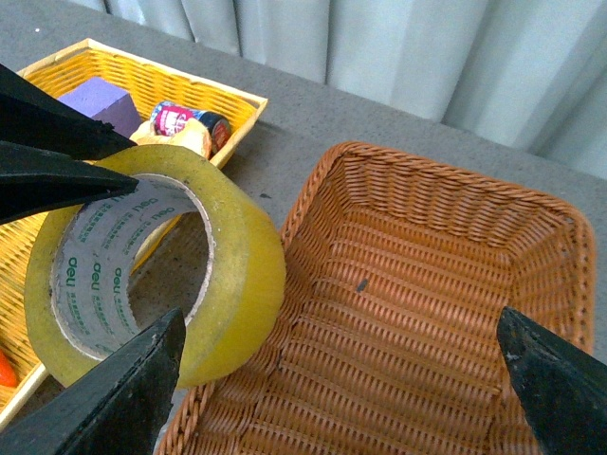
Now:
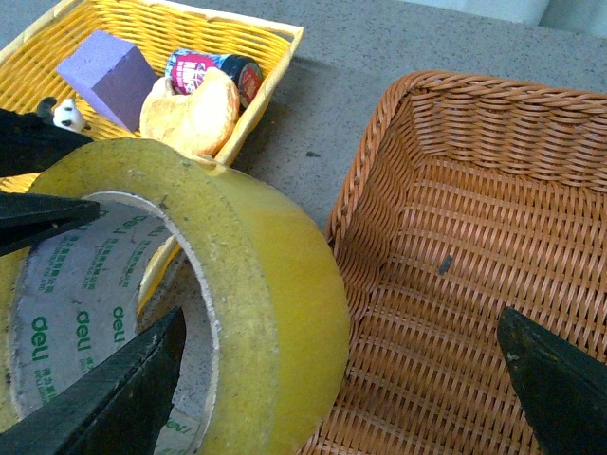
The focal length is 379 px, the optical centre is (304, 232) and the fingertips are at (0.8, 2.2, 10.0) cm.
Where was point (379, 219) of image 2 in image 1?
[314, 246]
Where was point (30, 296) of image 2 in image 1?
[72, 241]
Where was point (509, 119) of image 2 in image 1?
[412, 182]
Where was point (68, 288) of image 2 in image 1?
[93, 243]
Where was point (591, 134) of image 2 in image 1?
[465, 197]
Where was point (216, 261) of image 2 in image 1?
[216, 210]
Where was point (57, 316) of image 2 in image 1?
[83, 260]
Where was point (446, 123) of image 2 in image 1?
[368, 181]
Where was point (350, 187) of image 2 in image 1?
[293, 217]
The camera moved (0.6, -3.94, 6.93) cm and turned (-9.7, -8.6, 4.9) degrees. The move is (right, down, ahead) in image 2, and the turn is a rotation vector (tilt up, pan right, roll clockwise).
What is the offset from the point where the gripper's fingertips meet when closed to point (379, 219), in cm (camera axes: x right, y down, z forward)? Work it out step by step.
Same point in image 1: (314, 246)
Lens distortion: small
Corrected for the turn = (314, 246) rotated by (9.7, 8.6, -4.9) degrees = (370, 178)
Parallax in y = 178 - 219 = -41 px
Pixels from centre = 178 - 232 = -54 px
Depth = (focal length · move down - pixels from centre · move ahead) / parallax = (379 · (-3.94) - (-54) · 6.93) / (-41) = (-1493.26 - (-374.22)) / (-41) = -1119.04 / (-41) = 27.3 cm
Right of the camera = (x - centre x) · depth / focal length = (379 - 304) · 27.3 / 379 = 5.4 cm
Down from the camera = (y - centre y) · depth / focal length = (219 - 232) · 27.3 / 379 = -0.9 cm
From the fingertips = (right, down, depth) - fingertips = (5.4, -0.9, 27.3) - (0.8, 2.2, 10.0) = (4.6, -3.1, 17.3) cm
Would closing now pinch that exact spot? no
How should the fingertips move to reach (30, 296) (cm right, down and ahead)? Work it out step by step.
Same point in image 1: (72, 241)
Lens distortion: small
Corrected for the turn = (72, 241) rotated by (9.7, 8.6, -4.9) degrees = (142, 194)
Parallax in x = 142 - 30 = 112 px
Pixels from centre = 142 - 304 = -162 px
Depth = (focal length · move right - pixels from centre · move ahead) / parallax = (379 · 0.6 - (-162) · 6.93) / 112 = (227.4 - (-1122.66)) / 112 = 1350.06 / 112 = 12.1 cm
Right of the camera = (x - centre x) · depth / focal length = (30 - 304) · 12.1 / 379 = -8.7 cm
Down from the camera = (y - centre y) · depth / focal length = (296 - 232) · 12.1 / 379 = 2.0 cm
From the fingertips = (right, down, depth) - fingertips = (-8.7, 2.0, 12.1) - (0.8, 2.2, 10.0) = (-9.5, -0.2, 2.1) cm
Would closing now pinch that exact spot? no
